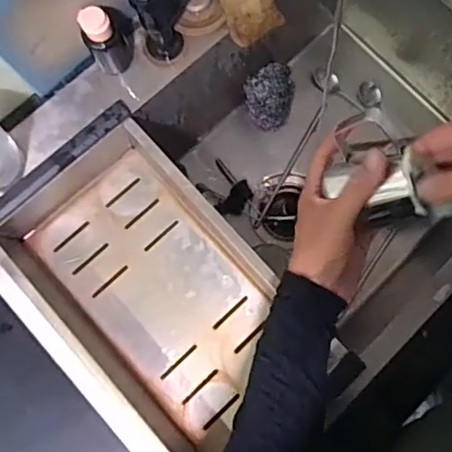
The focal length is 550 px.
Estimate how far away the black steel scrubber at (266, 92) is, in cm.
79.8
